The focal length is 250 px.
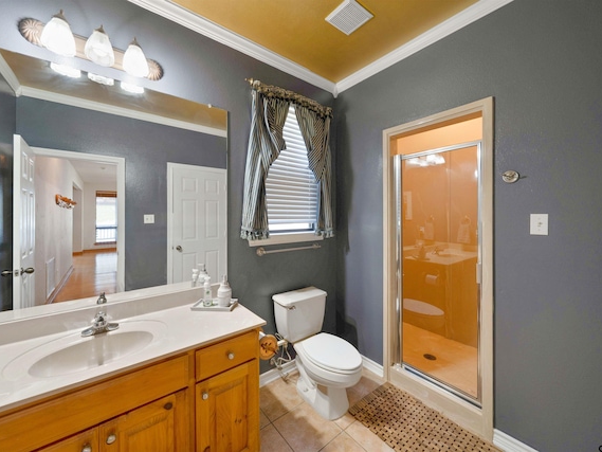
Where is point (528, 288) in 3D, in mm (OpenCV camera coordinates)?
(1239, 341, 1381)

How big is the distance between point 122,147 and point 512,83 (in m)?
2.20

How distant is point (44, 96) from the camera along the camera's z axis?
114 centimetres

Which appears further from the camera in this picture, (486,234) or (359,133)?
(359,133)

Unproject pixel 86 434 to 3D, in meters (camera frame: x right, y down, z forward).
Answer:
(-0.74, 0.72, 0.83)

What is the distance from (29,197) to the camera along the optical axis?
1.12 meters

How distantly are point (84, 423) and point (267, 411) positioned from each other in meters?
1.17

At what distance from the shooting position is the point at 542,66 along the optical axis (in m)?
1.33

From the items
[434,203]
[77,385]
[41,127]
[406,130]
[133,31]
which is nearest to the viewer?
[77,385]

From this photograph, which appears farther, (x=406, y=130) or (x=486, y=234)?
(x=406, y=130)

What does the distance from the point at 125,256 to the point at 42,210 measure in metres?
0.42

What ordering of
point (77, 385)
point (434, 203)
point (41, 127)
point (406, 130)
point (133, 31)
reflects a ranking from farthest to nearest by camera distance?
point (434, 203) → point (406, 130) → point (133, 31) → point (41, 127) → point (77, 385)

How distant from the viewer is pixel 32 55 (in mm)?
1120

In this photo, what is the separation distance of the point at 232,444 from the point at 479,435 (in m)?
1.46

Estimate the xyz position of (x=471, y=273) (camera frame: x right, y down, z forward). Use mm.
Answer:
(1576, 442, 2333)

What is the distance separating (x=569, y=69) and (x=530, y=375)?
159 cm

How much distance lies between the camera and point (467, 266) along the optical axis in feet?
7.80

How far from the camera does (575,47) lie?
1242mm

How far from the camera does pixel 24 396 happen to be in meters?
0.73

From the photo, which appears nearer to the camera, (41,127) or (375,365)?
(41,127)

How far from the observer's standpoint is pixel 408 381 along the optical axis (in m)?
1.92

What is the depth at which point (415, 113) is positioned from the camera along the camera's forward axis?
182 centimetres

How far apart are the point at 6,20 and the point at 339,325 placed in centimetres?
288
